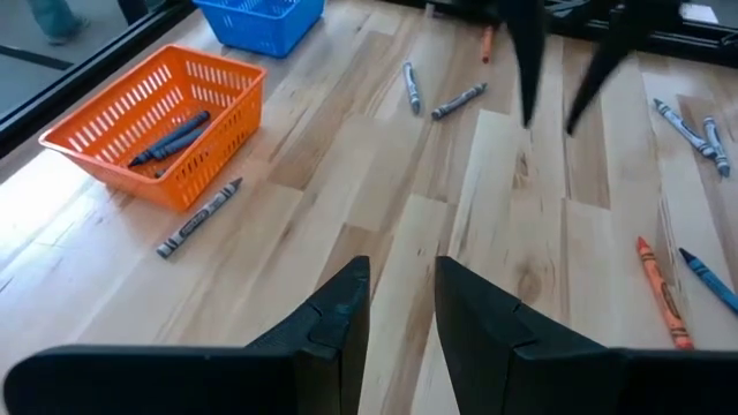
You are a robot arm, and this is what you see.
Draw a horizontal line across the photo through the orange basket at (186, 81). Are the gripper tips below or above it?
below
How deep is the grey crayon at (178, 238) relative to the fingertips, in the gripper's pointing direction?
169 mm
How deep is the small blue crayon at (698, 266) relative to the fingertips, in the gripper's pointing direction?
165 mm
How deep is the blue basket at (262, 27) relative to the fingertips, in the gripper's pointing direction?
367 mm
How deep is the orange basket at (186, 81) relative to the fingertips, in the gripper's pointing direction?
304 mm
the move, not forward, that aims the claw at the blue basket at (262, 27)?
134 mm to the left and 107 mm up
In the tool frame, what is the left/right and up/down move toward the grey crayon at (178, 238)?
162 mm to the left and 64 mm down
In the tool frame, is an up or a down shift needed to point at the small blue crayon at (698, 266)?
down
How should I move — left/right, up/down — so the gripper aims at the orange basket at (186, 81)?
200 mm to the left and 50 mm up
